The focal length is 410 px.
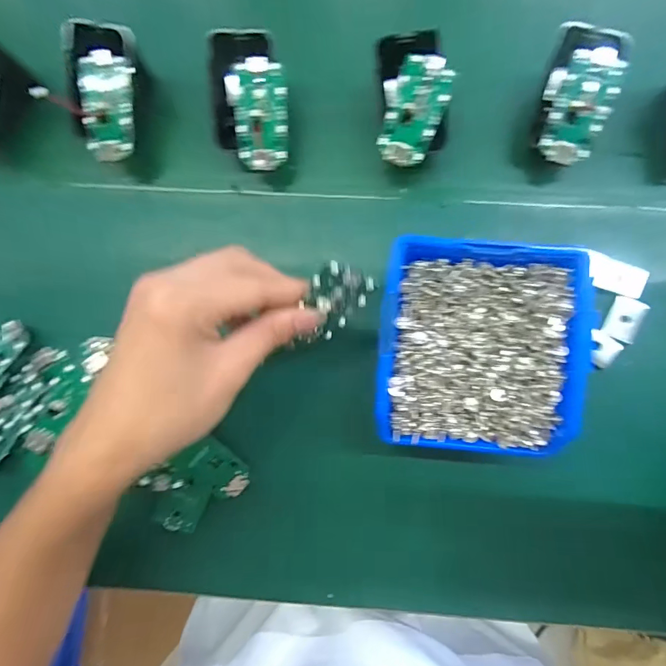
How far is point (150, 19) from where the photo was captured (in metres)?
1.083

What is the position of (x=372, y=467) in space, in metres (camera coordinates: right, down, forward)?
(0.033, 0.110, 0.320)

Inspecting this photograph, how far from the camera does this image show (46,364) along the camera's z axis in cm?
31.8

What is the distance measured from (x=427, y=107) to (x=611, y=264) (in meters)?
0.162

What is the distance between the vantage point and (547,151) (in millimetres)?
271

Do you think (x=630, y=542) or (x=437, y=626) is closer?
(x=630, y=542)

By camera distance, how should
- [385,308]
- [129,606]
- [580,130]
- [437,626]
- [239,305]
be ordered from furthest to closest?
[129,606] > [437,626] > [580,130] > [385,308] > [239,305]

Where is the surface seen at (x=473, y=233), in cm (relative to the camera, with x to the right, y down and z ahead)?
(11.7, -8.0, 33.9)

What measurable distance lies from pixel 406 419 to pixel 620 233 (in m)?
0.220

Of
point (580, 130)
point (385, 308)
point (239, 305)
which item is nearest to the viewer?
point (239, 305)

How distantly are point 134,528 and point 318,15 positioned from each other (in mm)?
1312

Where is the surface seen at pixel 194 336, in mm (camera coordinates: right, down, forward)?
(-62, 3, 195)

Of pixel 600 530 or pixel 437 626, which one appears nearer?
pixel 600 530

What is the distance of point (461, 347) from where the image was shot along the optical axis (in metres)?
0.246

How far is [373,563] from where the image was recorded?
11.65 inches

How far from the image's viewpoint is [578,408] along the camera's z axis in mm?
214

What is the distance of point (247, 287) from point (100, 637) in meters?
0.729

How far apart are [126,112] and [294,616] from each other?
39.9 cm

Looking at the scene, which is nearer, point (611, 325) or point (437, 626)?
point (611, 325)

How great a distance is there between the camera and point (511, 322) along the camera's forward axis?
242 mm

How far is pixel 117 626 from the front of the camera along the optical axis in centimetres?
65.4

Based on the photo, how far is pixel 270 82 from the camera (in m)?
0.288

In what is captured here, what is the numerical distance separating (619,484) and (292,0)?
133.2 cm
